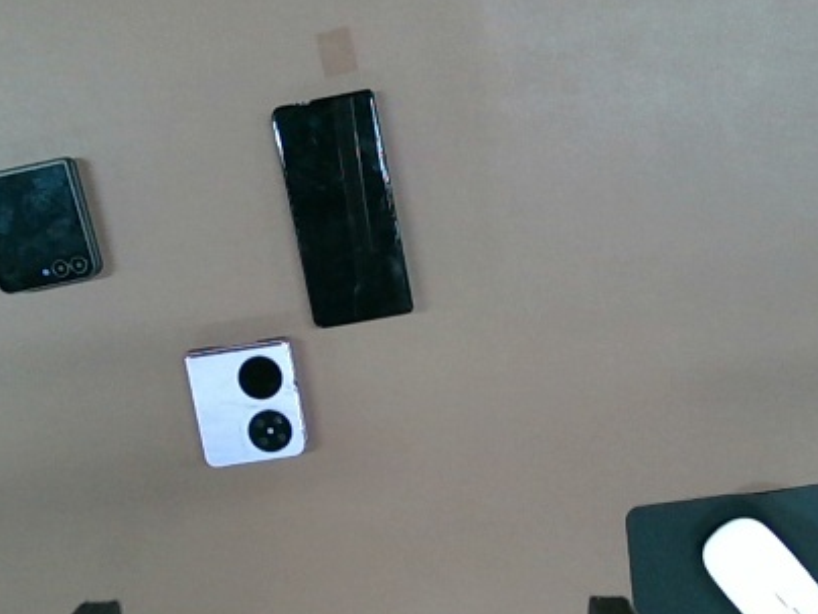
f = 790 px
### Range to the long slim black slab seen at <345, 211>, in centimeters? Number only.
54.6

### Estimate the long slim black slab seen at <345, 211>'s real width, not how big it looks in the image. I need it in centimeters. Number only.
7.2

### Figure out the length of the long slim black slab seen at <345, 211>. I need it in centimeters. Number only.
15.6

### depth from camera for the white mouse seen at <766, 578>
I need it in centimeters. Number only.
58.5

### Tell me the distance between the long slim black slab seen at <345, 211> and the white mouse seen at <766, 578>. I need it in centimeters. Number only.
41.4

